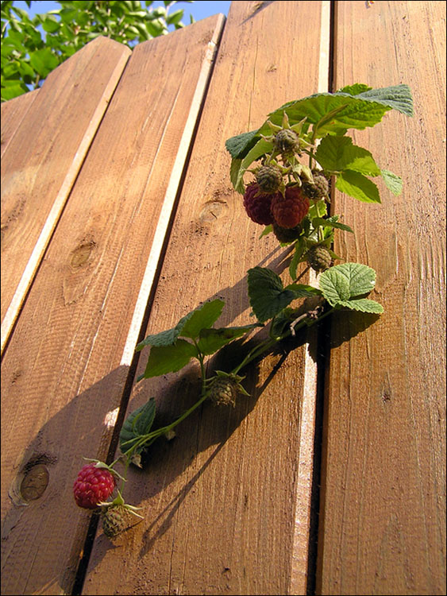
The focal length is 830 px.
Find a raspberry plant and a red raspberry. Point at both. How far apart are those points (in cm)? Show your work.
Raspberry plant: at (297, 223), depth ≈ 33.4 cm
Red raspberry: at (93, 485), depth ≈ 35.3 cm
Difference in the image plane ≈ 13.8 cm
Depth difference = 35.3 − 33.4 = 1.9 cm
Distance = √(difference in the image plane² + depth difference²) = √(13.8² + 1.9²) = 13.9 cm
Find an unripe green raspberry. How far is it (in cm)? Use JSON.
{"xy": [225, 388], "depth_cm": 35.1}
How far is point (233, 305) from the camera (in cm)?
40.0
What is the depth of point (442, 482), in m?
0.313
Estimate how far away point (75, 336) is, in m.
0.454
